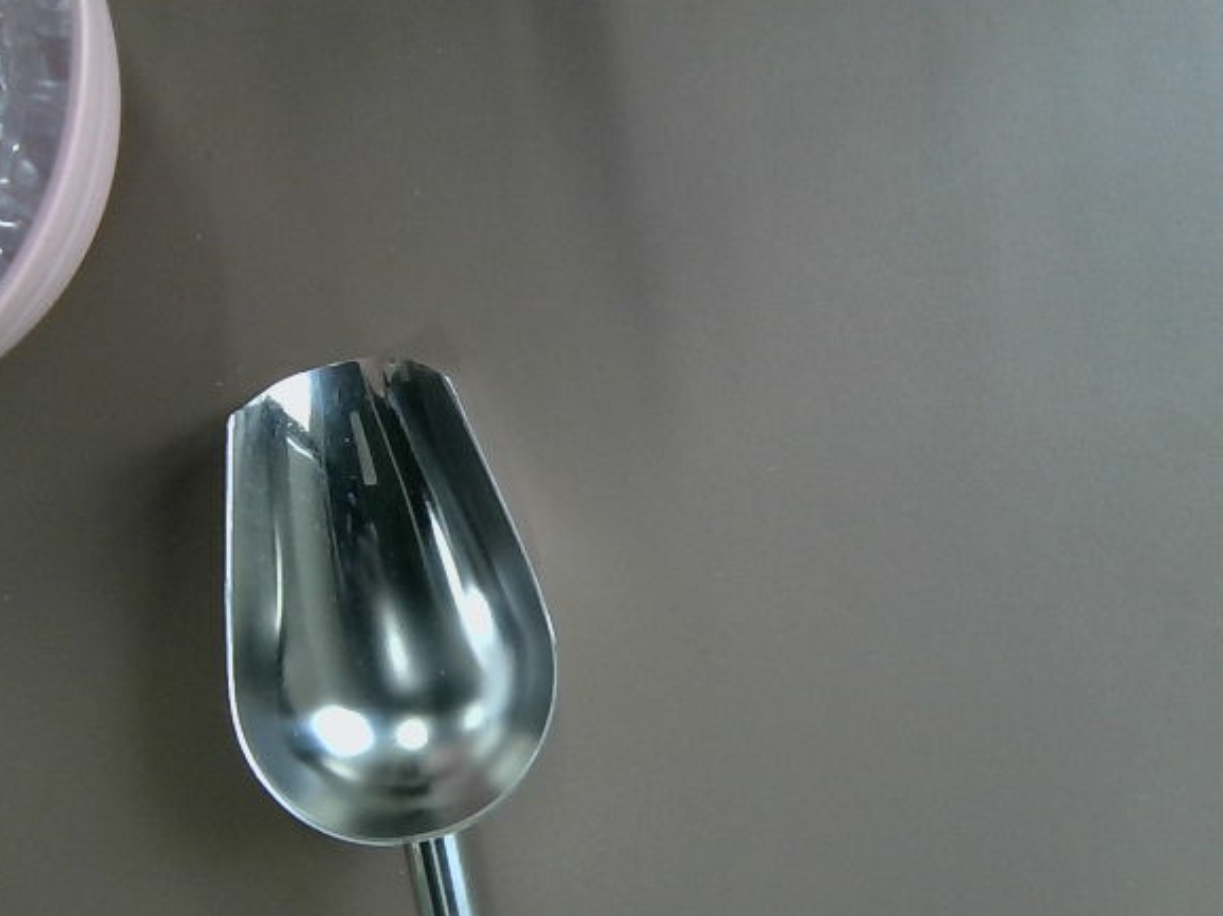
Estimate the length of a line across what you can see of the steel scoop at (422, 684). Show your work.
Real size ≈ 9.9 cm
Edge pixels: (229, 684), (555, 684)
Apparent size = 555 - 229 = 326 px
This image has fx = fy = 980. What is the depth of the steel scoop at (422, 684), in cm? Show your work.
Distance from the camera = focal length · real size / apparent size = 980 · 9.9 / 326 = 29.8 cm
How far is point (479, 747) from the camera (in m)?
0.31
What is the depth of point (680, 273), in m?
0.33
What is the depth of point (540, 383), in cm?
32.9
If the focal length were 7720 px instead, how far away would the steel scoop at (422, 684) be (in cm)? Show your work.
Distance from the camera = focal length · real size / apparent size = 7720 · 9.9 / 326 = 234.4 cm
